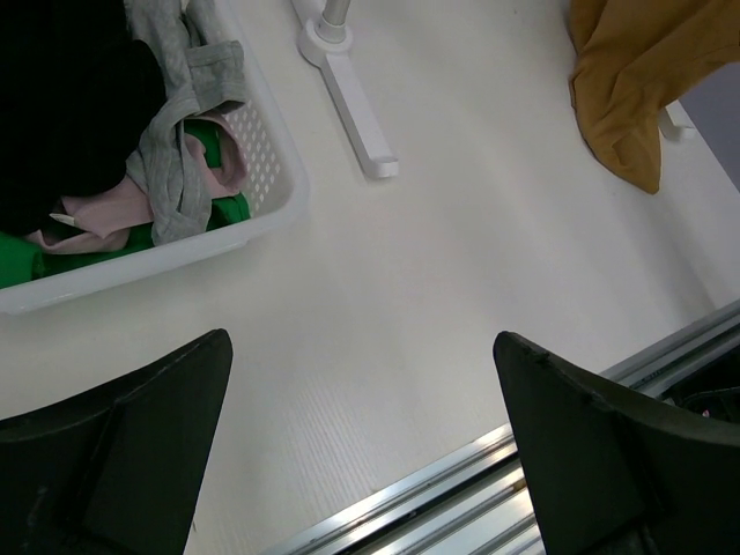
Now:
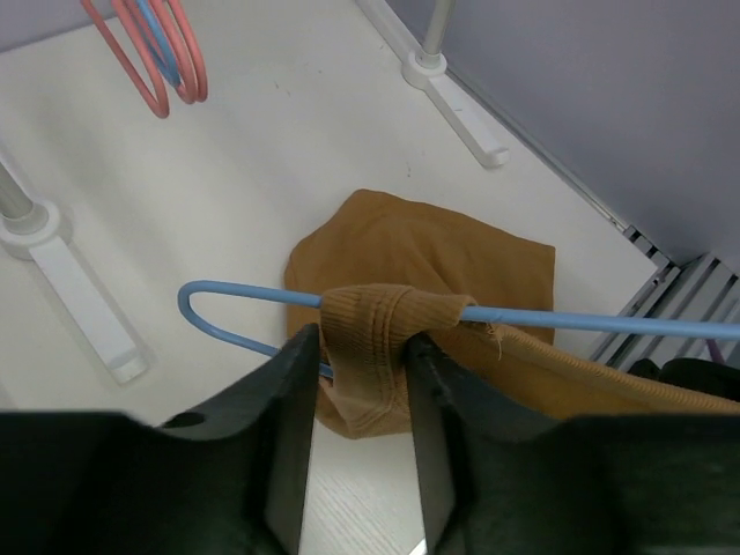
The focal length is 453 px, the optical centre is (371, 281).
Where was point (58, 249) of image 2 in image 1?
[346, 63]
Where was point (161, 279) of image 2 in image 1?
[409, 119]
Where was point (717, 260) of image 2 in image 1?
out of view
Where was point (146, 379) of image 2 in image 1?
[388, 187]
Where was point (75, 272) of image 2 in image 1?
[356, 85]
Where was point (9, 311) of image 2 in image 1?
[297, 98]
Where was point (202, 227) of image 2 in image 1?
[445, 94]
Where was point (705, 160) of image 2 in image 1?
out of view
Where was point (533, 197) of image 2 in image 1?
[701, 176]
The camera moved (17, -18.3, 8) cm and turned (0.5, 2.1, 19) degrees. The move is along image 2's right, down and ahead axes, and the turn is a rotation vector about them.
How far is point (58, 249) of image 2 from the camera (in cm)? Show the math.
In image 1: (346, 63)
Lens distortion: small
Corrected for the turn = (346, 63) rotated by (-0.5, -2.1, -19) degrees = (261, 89)
Shift in x = 261 − 58 = 203 px
Pixels from centre = 261 − 371 = -110 px
Depth = (focal length × move right − pixels from centre × move ahead) / shift = (453 × 17 − (-110) × 8) / 203 = (7701 − (-880)) / 203 = 8581 / 203 = 42.3 cm
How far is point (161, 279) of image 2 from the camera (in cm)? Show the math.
In image 1: (409, 119)
Lens distortion: small
Corrected for the turn = (409, 119) rotated by (-0.5, -2.1, -19) degrees = (339, 123)
Shift in x = 339 − 161 = 178 px
Pixels from centre = 339 − 371 = -32 px
Depth = (focal length × move right − pixels from centre × move ahead) / shift = (453 × 17 − (-32) × 8) / 178 = (7701 − (-256)) / 178 = 7957 / 178 = 44.7 cm
